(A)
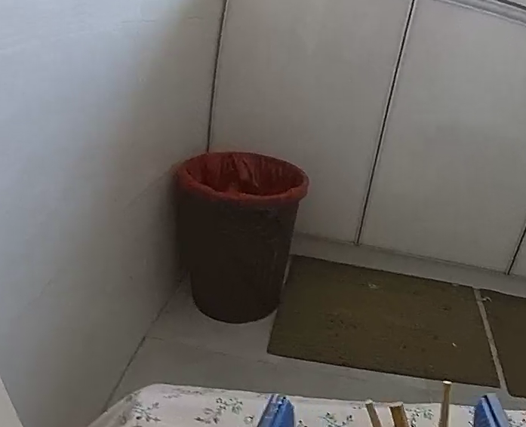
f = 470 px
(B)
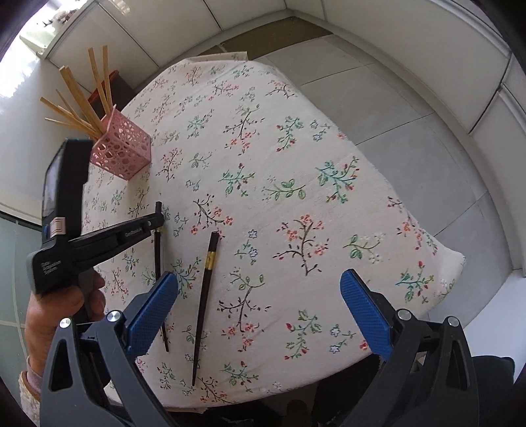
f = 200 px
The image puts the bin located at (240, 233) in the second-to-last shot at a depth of 0.869 m.
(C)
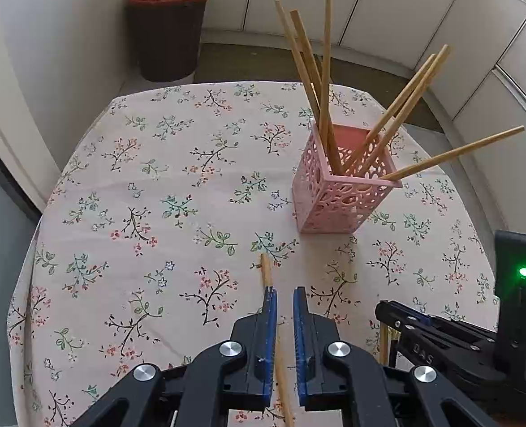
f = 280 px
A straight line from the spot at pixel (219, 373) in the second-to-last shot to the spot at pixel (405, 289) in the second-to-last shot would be 0.212 m long.
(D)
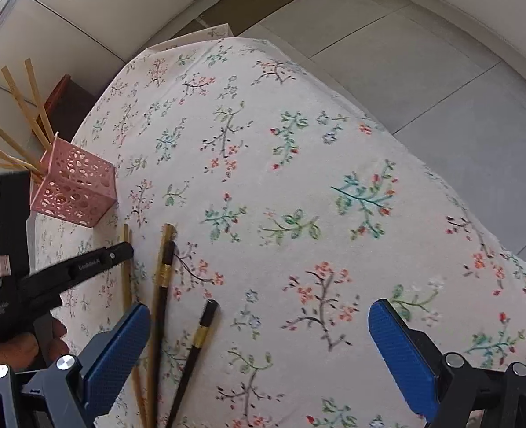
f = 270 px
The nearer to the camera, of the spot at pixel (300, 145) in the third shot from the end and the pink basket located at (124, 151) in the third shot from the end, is the spot at pixel (300, 145) in the third shot from the end.
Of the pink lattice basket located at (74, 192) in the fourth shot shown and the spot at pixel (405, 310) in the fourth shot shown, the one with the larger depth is the pink lattice basket located at (74, 192) in the fourth shot shown.
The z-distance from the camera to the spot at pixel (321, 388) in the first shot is 0.819 m.
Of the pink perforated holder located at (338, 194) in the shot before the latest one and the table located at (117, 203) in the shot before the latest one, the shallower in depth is the pink perforated holder.
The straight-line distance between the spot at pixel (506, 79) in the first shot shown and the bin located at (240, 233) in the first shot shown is 0.643 m.
